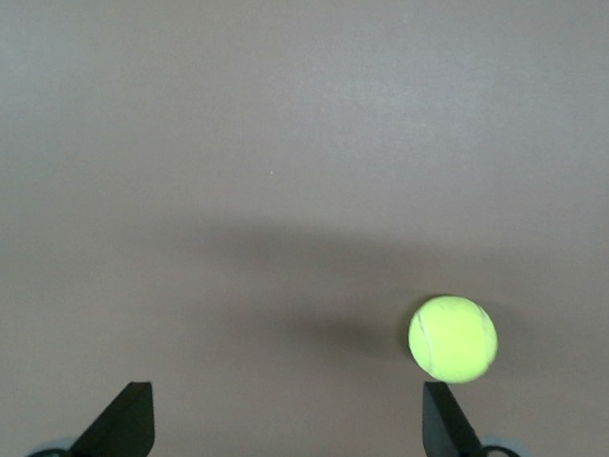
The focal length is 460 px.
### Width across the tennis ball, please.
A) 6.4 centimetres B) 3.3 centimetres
A) 6.4 centimetres

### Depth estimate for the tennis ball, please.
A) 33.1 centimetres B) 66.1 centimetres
A) 33.1 centimetres

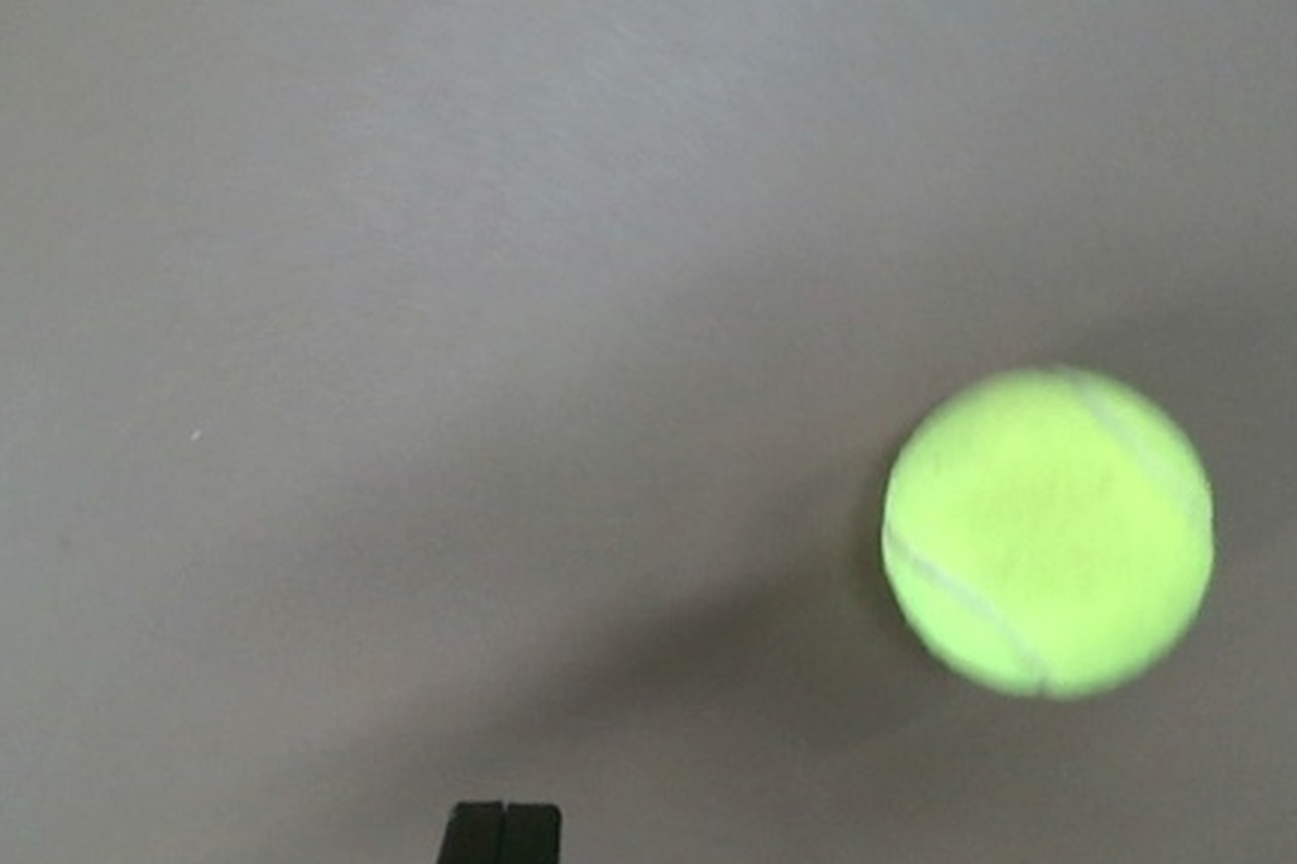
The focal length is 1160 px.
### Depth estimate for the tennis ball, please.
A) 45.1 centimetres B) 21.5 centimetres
B) 21.5 centimetres

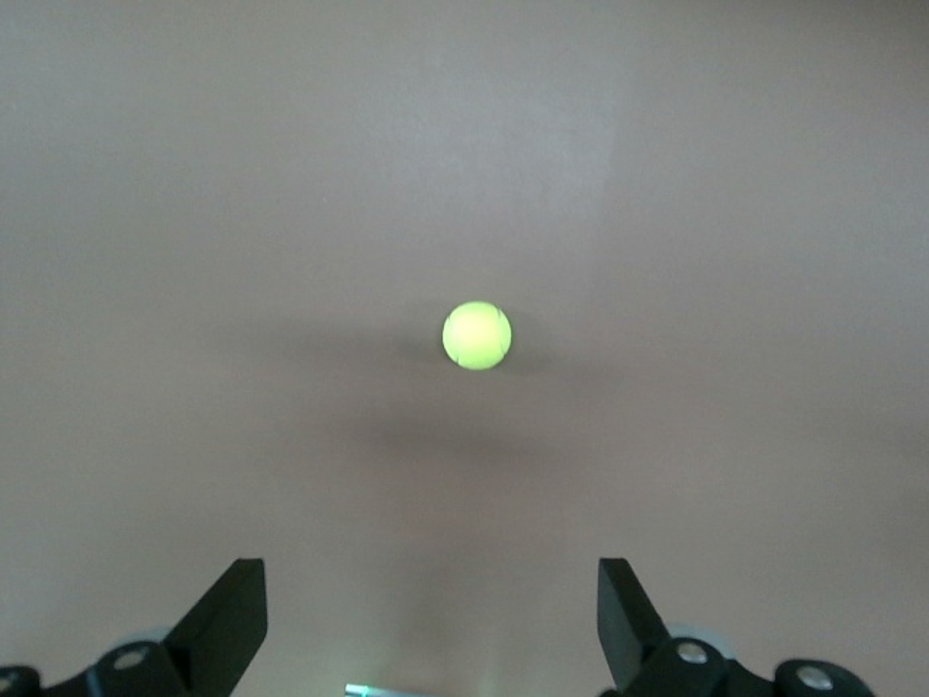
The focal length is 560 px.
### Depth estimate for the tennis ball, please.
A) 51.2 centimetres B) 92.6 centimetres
A) 51.2 centimetres

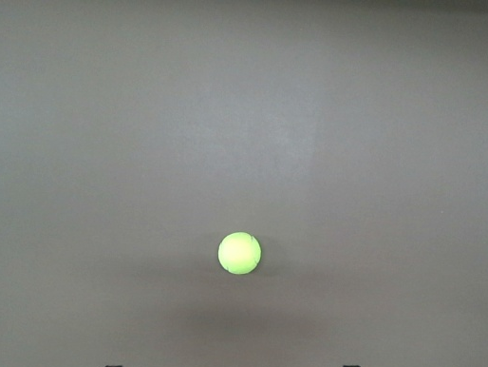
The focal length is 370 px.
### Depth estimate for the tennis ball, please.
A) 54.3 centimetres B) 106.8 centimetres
A) 54.3 centimetres

